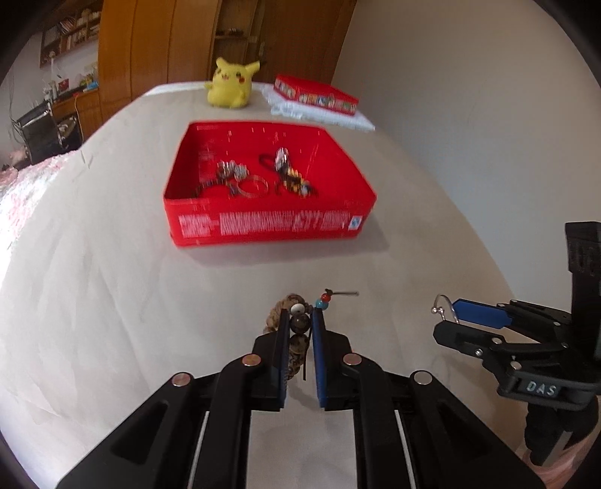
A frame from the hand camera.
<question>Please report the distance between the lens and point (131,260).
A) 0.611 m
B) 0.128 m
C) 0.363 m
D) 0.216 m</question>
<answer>D</answer>
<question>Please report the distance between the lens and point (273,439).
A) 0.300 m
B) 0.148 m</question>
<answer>B</answer>
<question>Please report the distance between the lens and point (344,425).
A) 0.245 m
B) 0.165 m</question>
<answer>B</answer>
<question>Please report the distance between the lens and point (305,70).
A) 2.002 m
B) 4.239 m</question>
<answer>A</answer>
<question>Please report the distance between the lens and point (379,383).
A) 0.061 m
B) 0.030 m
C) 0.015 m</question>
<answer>A</answer>
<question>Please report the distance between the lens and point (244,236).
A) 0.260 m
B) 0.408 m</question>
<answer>A</answer>
